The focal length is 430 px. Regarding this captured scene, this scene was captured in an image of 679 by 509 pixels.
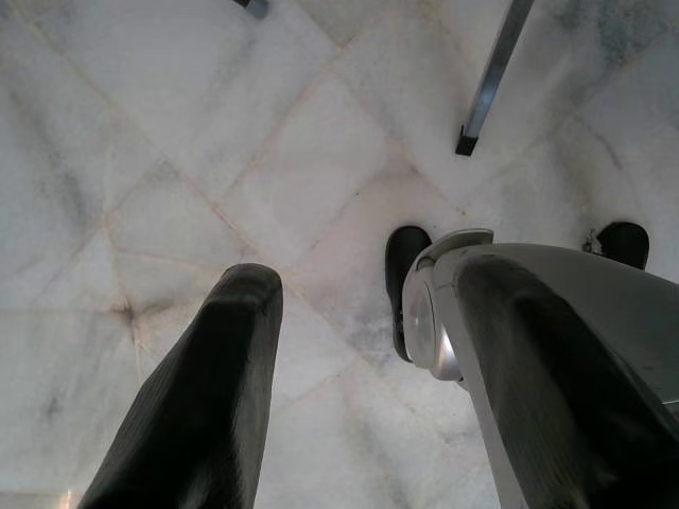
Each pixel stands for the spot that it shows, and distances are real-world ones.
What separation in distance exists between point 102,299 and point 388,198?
0.463 m

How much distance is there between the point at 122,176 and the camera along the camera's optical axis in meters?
0.625

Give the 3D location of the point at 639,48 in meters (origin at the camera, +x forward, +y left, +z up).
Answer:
(0.559, -0.384, 0.269)

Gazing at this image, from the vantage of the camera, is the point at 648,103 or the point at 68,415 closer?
the point at 648,103

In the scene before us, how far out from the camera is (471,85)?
1.894 feet

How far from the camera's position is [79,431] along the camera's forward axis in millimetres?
686

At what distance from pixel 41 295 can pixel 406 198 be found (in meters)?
0.581

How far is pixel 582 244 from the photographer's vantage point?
595 mm

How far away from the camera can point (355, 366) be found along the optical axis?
2.102 feet

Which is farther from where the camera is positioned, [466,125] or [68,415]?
[68,415]

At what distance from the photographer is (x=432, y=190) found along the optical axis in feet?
1.963

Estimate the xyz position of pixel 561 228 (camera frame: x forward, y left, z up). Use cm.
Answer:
(59.4, -30.0, 3.5)

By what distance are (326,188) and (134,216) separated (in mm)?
290

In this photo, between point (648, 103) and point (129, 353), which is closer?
point (648, 103)

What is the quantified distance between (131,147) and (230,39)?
0.693 ft

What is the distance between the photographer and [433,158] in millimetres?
593

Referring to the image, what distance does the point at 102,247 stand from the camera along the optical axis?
0.643 meters
